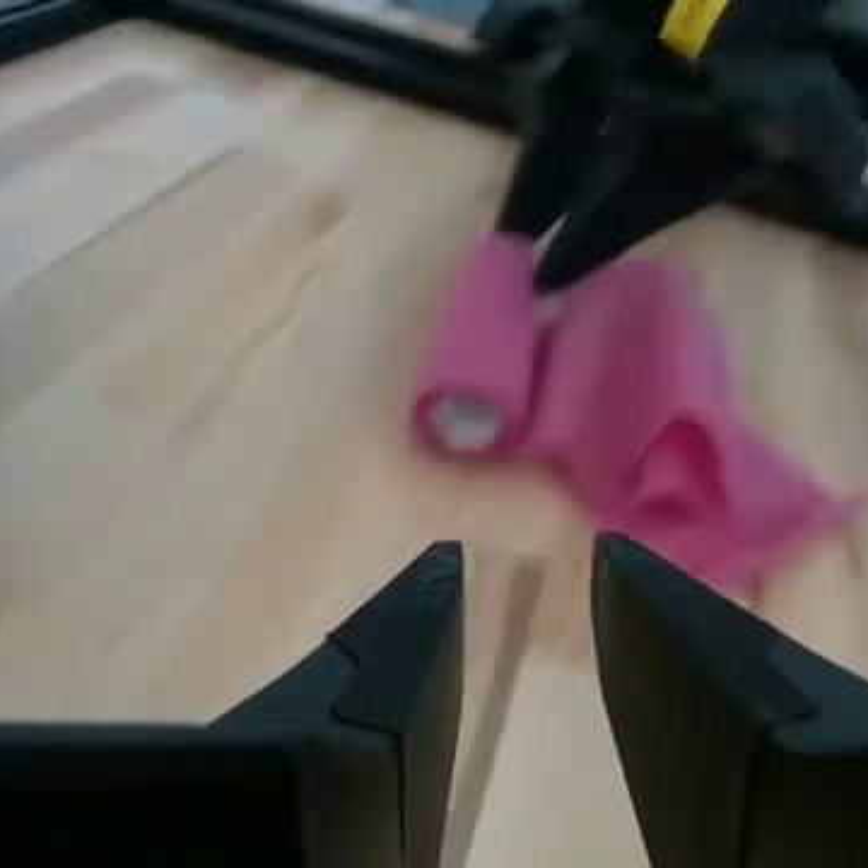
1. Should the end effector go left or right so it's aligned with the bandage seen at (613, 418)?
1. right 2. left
1.
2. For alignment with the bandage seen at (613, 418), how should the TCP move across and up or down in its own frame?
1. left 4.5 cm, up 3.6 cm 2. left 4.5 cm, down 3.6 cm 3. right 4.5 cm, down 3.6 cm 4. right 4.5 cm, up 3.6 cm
3.
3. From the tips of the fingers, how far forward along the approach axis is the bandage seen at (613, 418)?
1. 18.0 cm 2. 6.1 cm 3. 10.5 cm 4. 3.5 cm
1.
